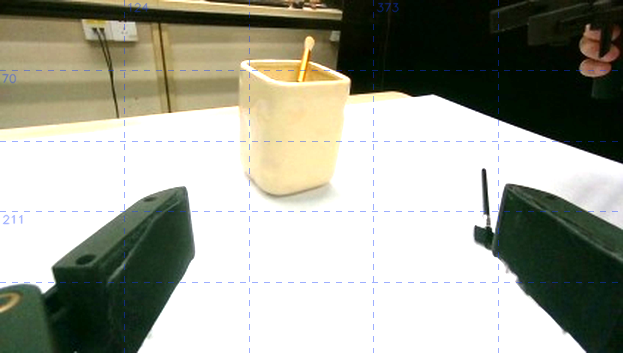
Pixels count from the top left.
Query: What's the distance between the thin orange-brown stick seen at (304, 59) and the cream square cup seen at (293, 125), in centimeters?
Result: 9.6 cm.
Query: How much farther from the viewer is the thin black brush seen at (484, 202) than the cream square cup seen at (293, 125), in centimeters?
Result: 7.4 cm.
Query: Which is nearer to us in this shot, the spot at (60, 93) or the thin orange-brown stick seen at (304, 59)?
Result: The thin orange-brown stick seen at (304, 59).
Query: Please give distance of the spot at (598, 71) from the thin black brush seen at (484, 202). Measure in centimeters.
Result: 17.7 cm.
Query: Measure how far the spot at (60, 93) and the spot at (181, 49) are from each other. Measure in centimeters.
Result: 48.2 cm.
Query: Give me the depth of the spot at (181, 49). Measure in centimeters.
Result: 136.7 cm.
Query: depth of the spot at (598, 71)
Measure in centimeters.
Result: 32.6 cm.
